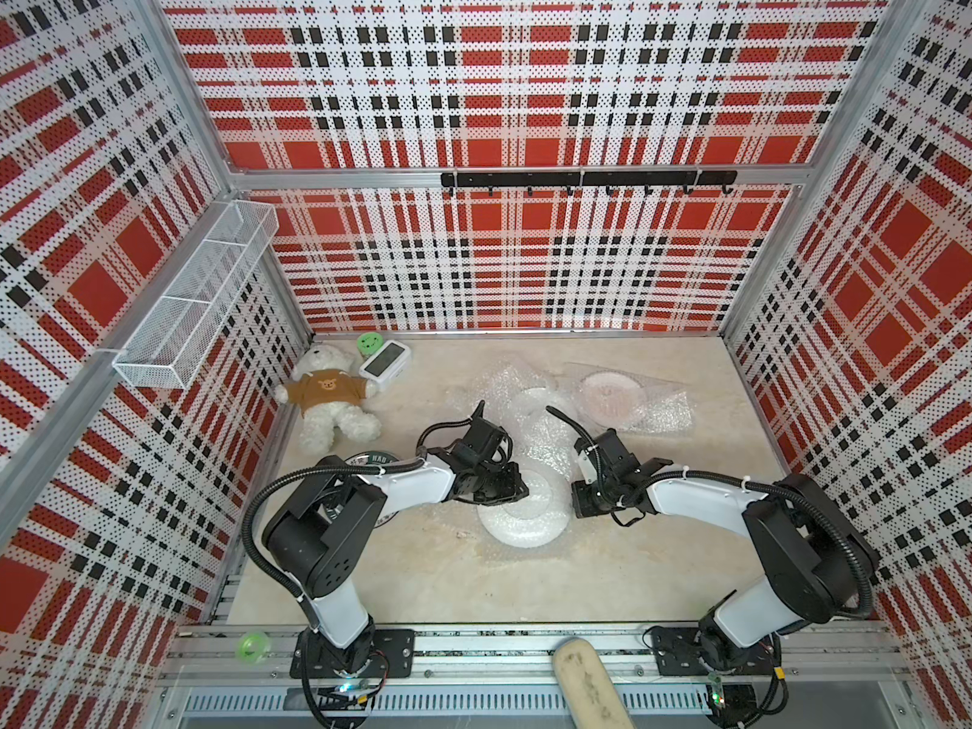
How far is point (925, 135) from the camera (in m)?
0.696
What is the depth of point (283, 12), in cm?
71.8
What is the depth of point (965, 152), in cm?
63.7
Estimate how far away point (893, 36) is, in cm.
72.7
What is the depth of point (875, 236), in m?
0.793
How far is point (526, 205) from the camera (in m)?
0.990
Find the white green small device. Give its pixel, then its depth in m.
(380, 368), 1.100 m
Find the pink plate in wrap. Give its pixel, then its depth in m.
(612, 400), 1.085 m
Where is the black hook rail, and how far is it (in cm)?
(568, 182), 89.4 cm
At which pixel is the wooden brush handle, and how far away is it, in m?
(593, 698), 0.672 m
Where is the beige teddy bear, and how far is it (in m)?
(332, 396), 1.030 m
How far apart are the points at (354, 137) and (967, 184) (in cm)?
99.6
